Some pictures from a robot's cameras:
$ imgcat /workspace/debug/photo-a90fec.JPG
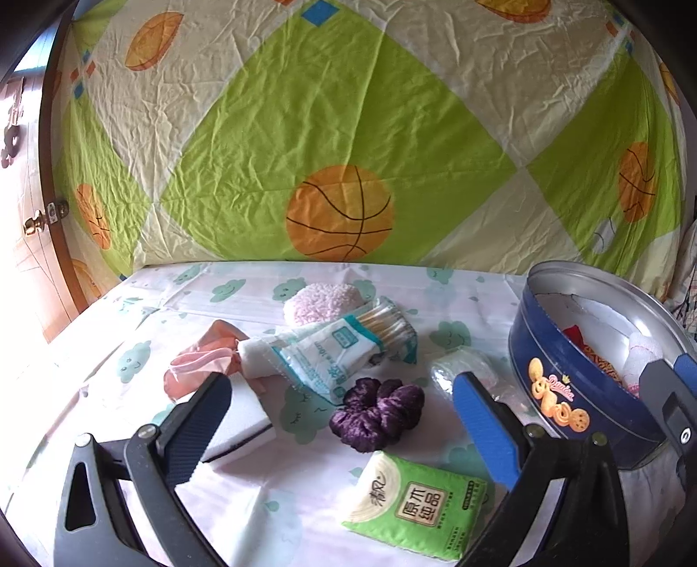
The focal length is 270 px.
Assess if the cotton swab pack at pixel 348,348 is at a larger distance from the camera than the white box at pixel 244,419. Yep
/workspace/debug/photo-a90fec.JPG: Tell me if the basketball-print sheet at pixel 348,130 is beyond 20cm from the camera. Yep
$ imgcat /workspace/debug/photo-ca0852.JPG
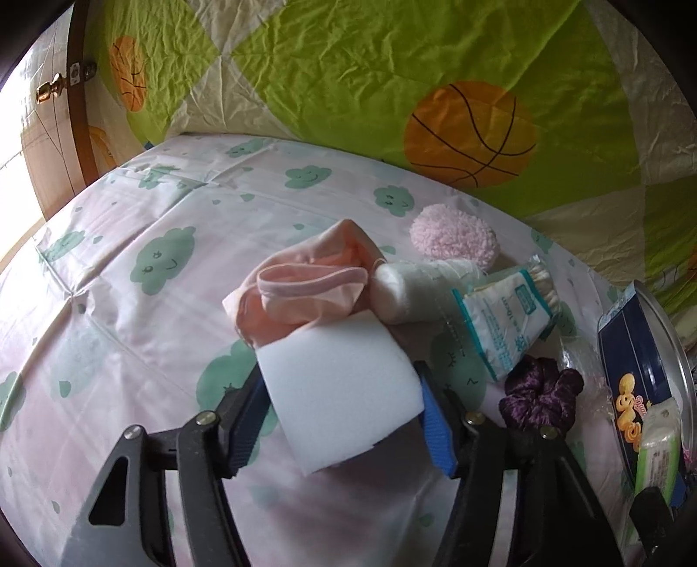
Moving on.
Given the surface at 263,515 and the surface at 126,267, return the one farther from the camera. surface at 126,267
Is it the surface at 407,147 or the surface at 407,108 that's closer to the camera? surface at 407,108
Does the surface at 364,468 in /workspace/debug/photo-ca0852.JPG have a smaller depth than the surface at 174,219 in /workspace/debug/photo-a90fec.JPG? Yep
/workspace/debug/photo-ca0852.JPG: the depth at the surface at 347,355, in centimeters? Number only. 10.5
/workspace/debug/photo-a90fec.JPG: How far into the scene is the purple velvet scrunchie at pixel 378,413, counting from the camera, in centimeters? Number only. 15.5
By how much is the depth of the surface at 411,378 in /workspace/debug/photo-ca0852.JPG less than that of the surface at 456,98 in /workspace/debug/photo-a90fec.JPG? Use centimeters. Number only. 12.8
